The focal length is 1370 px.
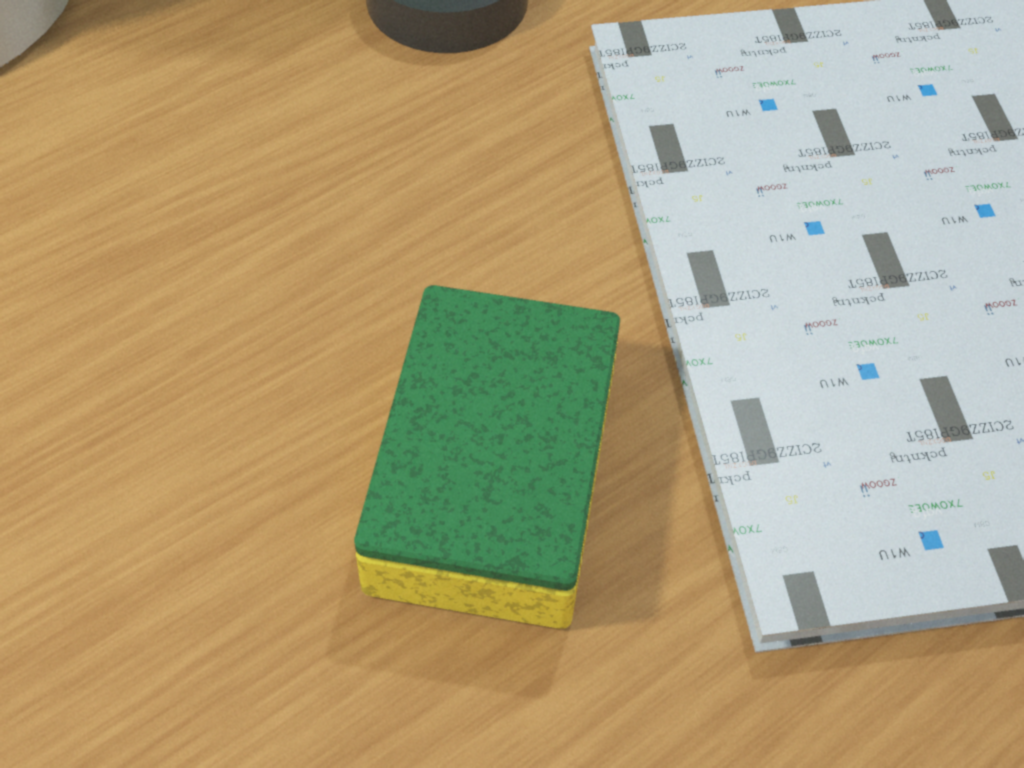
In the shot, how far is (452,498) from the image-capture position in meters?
0.36

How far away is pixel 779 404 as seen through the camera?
403 millimetres

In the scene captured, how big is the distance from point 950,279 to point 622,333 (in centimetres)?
10.5

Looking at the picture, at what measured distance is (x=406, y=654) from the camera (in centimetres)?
36.6

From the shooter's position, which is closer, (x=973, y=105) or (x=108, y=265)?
(x=108, y=265)

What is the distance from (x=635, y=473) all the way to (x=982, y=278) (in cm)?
13.1

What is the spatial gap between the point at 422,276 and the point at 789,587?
0.16 meters

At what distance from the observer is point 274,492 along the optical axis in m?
0.40

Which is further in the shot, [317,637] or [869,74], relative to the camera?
[869,74]

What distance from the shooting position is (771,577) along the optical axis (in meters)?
0.37

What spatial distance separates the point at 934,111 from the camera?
47.7 centimetres

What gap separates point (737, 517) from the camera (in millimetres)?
380

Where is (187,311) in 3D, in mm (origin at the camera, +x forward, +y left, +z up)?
(433, 103, 23)

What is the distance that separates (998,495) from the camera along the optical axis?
386 mm

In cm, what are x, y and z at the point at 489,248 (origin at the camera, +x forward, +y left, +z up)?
(45.1, 0.7, 4.5)

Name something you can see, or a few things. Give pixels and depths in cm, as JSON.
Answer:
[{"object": "sponge", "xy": [490, 457], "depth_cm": 36.9}]

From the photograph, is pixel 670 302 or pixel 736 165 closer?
pixel 670 302

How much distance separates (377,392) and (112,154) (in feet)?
0.46
